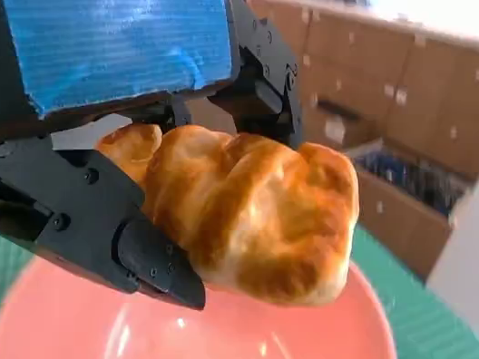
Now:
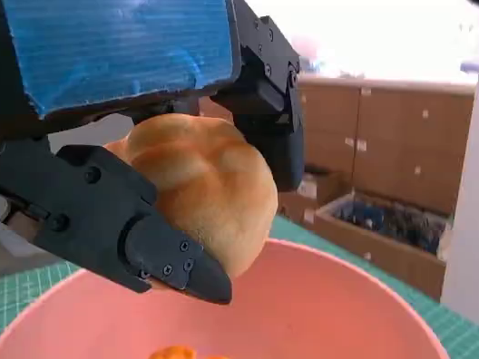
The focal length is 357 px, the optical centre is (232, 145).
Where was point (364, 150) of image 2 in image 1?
[403, 101]
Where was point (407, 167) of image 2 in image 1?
[443, 126]
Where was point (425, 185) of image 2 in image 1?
[456, 148]
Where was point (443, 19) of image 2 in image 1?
out of view
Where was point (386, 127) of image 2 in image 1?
[431, 82]
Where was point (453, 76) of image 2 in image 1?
out of view
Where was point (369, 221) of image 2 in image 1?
[390, 173]
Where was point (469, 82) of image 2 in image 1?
out of view
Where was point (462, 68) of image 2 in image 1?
out of view
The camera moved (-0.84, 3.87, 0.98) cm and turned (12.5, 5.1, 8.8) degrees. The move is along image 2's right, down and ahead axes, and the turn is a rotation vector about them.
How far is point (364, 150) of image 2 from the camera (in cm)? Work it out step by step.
Match in image 1: (403, 101)
Lens distortion: small
Corrected for the turn = (403, 101) rotated by (-12.5, -5.1, -8.8) degrees = (362, 157)
Parallax in y = 157 - 150 = 7 px, too small to triangulate
Depth ≈ 179.5 cm
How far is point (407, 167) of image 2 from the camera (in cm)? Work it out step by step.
Match in image 1: (443, 126)
Lens distortion: small
Corrected for the turn = (443, 126) rotated by (-12.5, -5.1, -8.8) degrees = (403, 175)
Parallax in y = 175 - 167 = 8 px, too small to triangulate
Depth ≈ 165.7 cm
